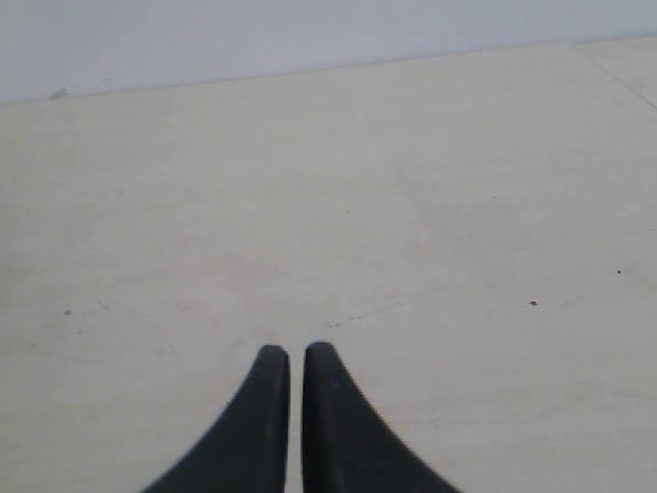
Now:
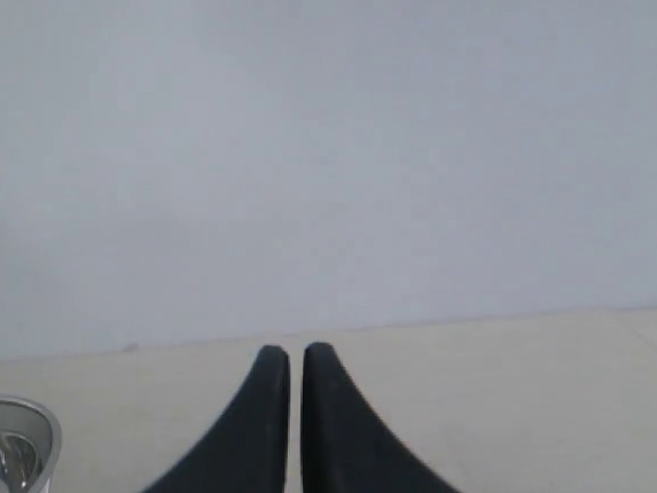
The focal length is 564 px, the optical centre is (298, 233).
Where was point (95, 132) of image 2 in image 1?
out of view
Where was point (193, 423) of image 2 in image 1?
[133, 166]
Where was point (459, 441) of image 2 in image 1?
[405, 172]
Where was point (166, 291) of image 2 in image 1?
[89, 29]
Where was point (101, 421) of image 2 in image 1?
[34, 166]
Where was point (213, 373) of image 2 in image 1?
[153, 119]
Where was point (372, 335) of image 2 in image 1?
[322, 79]
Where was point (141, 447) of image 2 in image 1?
[80, 188]
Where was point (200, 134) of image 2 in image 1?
out of view
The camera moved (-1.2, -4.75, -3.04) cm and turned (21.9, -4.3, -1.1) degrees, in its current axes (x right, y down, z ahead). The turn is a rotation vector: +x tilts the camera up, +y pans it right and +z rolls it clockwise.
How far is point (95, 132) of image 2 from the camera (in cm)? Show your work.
Same point in image 1: out of view, so can't triangulate
Depth by eye ~ 62.6 cm
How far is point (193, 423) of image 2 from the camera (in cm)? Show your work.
Same point in image 1: (133, 166)
Lens distortion: small
Corrected for the turn = (133, 166) rotated by (-21.9, 4.3, 1.1) degrees = (174, 382)
Disparity in y = 382 - 423 = -41 px
Pixels from centre = 382 - 233 = 149 px
Depth = (focal length * move down - pixels from centre * move ahead) / disparity = (564 * (-4.75) - 149 * (-3.04)) / (-41) = (-2679 - (-452.96)) / (-41) = -2226.04 / (-41) = 54.3 cm
